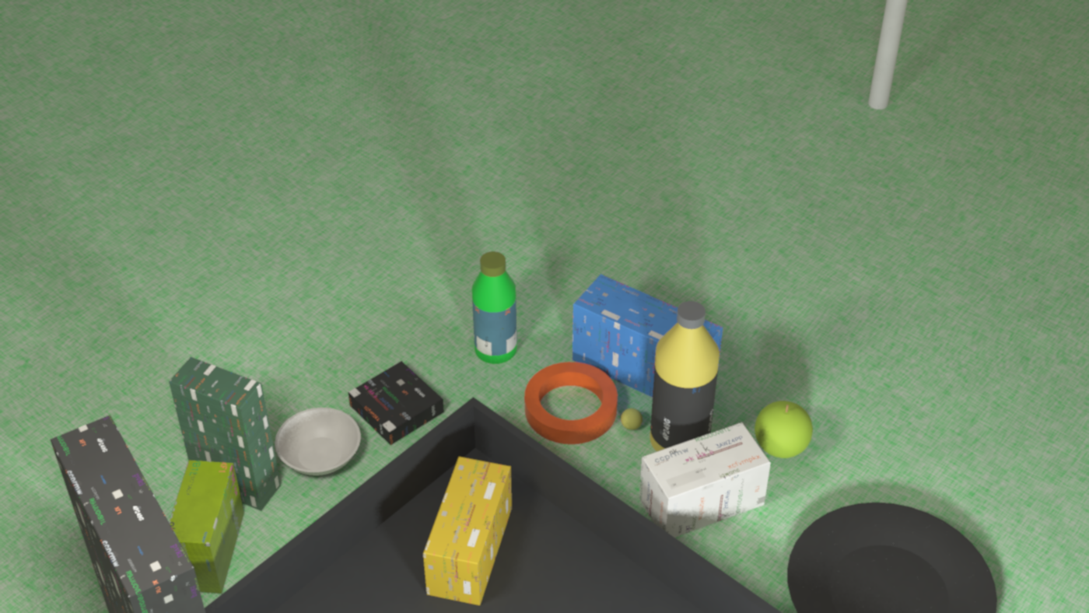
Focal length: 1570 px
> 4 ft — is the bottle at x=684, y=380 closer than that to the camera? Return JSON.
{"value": false}
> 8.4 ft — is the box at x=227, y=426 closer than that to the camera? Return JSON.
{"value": true}
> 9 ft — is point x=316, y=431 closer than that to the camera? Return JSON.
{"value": true}
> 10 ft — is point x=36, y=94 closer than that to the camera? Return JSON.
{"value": true}
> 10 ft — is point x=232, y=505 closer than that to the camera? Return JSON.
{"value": true}
